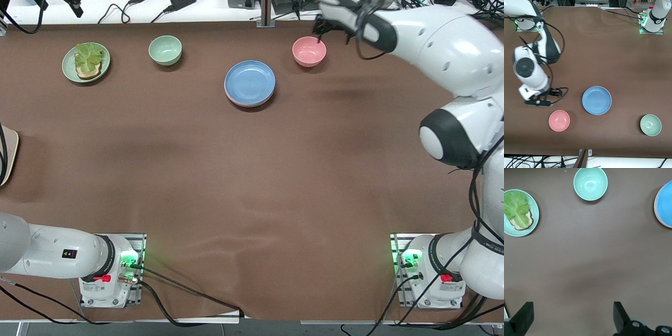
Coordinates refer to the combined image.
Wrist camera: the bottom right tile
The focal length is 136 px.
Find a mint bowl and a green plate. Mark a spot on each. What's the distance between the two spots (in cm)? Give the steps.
Mint bowl: pixel (590, 183), depth ~ 56.7 cm
Green plate: pixel (534, 220), depth ~ 60.2 cm
Offset across the image ~ 28.9 cm
Depth offset = 60.2 - 56.7 = 3.5 cm
Distance = sqrt(offset across the image**2 + depth offset**2) = sqrt(28.9**2 + 3.5**2) = 29.1 cm
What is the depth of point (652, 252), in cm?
61.7
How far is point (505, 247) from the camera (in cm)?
63.1
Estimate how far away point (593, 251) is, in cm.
62.3
